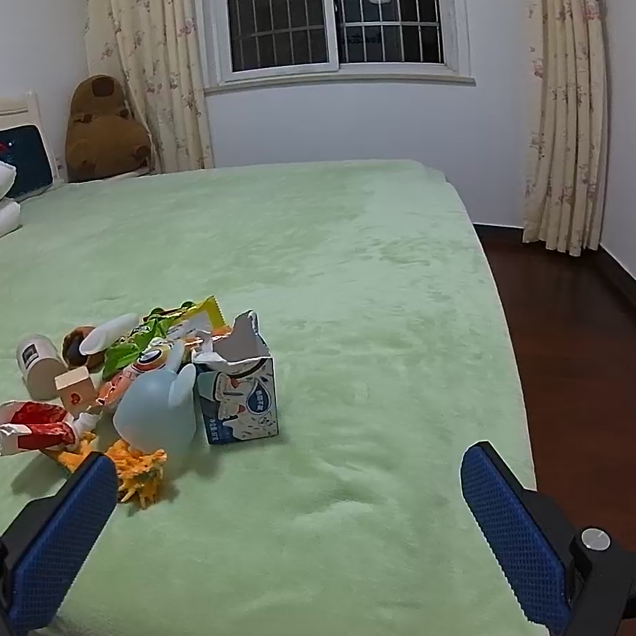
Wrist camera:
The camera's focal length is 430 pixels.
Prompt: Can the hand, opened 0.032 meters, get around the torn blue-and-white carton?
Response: No.

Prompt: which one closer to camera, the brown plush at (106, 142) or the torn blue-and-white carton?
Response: The torn blue-and-white carton.

